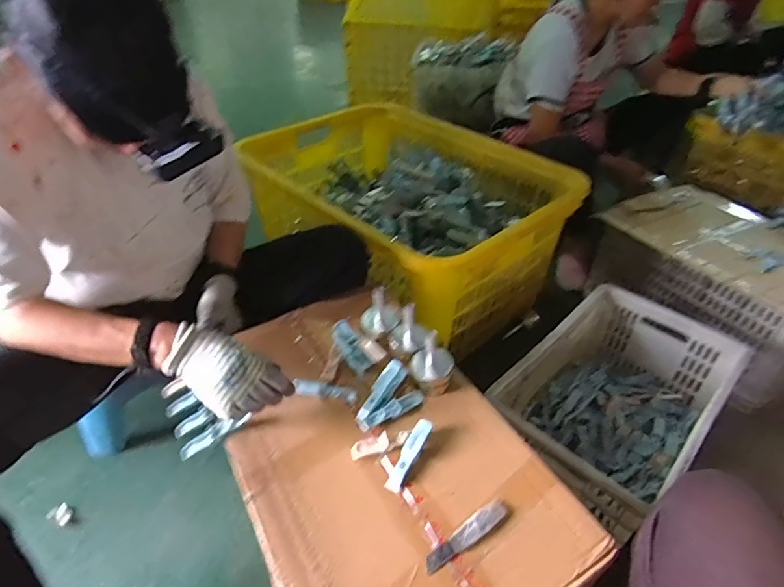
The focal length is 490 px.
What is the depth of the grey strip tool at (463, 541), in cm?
58.8
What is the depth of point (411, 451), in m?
0.664
